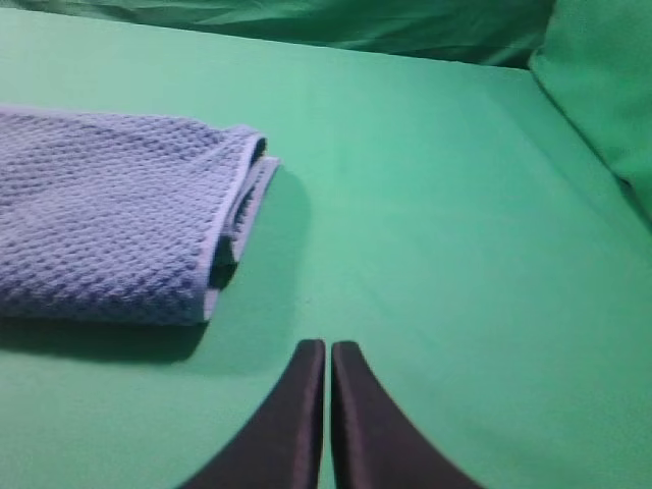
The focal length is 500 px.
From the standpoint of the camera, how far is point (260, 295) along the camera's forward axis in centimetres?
31.0

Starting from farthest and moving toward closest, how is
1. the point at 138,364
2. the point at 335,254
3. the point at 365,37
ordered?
the point at 365,37 → the point at 335,254 → the point at 138,364

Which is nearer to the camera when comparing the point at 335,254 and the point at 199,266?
the point at 199,266

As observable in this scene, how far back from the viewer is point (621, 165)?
0.445 metres

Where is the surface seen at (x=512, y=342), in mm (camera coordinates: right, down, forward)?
(110, 64, 296)

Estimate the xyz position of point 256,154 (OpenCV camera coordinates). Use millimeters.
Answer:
(-54, -62, 399)

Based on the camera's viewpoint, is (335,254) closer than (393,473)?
No

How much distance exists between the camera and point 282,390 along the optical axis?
0.093 m

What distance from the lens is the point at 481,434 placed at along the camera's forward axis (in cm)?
25.0

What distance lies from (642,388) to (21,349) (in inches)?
13.16

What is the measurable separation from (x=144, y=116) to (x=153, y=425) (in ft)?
0.820

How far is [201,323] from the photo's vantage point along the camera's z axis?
11.39 inches

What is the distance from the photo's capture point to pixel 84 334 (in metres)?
0.278

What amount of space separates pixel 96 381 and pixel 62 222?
0.102m

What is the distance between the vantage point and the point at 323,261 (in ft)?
1.111

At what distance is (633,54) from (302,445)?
1.648 feet

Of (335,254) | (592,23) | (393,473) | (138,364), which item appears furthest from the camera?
(592,23)

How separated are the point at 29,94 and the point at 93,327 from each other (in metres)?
0.324

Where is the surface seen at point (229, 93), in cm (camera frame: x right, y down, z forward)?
(-10.0, -14.7, 53.2)

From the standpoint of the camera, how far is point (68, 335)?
276 millimetres

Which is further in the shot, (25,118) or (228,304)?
(25,118)

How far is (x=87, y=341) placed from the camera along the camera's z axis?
27.4cm

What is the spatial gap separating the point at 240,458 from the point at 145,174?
0.316 metres
